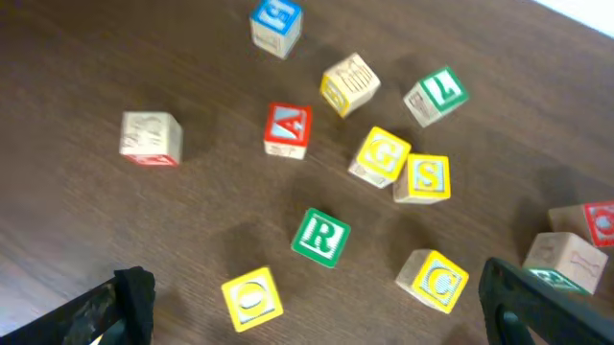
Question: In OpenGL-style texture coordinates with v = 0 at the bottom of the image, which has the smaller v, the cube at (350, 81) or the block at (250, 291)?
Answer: The block.

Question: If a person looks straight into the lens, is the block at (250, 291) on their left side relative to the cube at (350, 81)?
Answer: No.

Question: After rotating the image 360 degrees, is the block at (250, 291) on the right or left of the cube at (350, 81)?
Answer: Left.

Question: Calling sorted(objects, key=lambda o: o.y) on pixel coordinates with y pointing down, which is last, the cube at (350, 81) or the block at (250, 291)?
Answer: The block.

